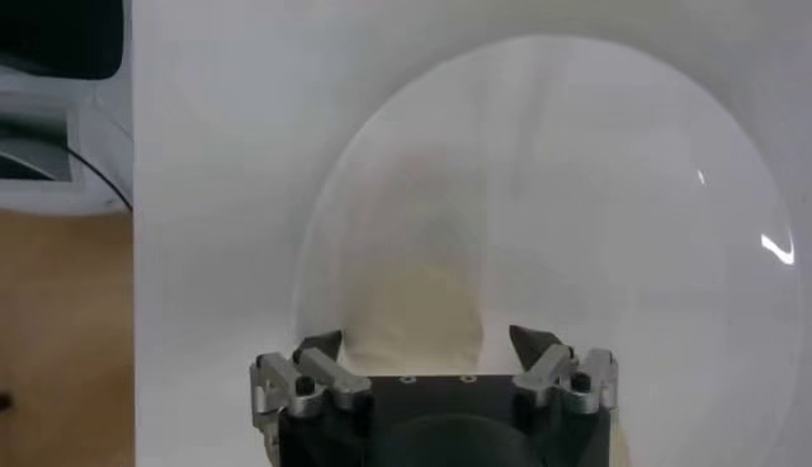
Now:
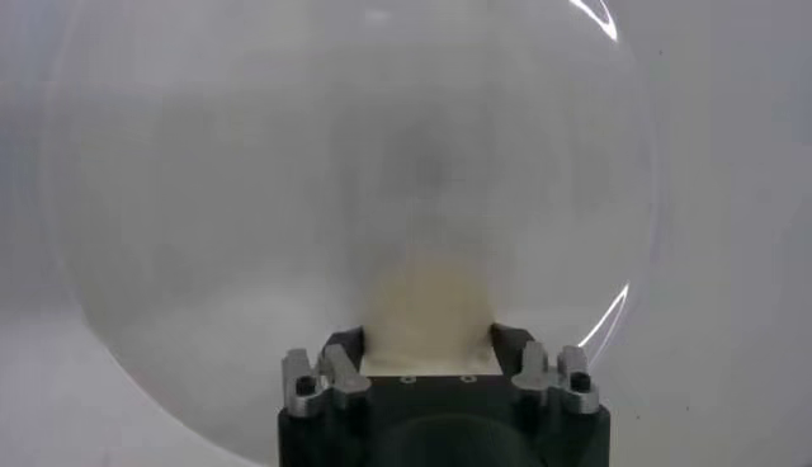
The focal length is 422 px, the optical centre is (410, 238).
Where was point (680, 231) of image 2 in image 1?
out of view
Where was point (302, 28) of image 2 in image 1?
[496, 171]
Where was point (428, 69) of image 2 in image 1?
[595, 210]
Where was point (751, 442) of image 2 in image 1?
out of view
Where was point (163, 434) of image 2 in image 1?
out of view
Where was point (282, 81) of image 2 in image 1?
[474, 214]
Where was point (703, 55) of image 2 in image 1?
out of view
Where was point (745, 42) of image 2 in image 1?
out of view
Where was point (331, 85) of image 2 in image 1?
[513, 219]
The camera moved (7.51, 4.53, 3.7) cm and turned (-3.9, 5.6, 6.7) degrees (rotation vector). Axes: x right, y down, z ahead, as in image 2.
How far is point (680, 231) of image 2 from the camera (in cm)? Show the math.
In image 1: out of view, so can't triangulate
Depth by eye ~ 28.6 cm
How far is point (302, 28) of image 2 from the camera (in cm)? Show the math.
In image 1: (496, 171)
Lens distortion: small
Without the rotation = (496, 171) rotated by (3.9, -5.6, -6.7) degrees = (445, 135)
Disparity in x = 445 - 302 = 143 px
Pixels from centre = 445 - 410 = 35 px
Depth = (focal length * move right - pixels from centre * move ahead) / disparity = (422 * 7.51 - 35 * 3.7) / 143 = (3169.22 - 129.5) / 143 = 3039.72 / 143 = 21.3 cm
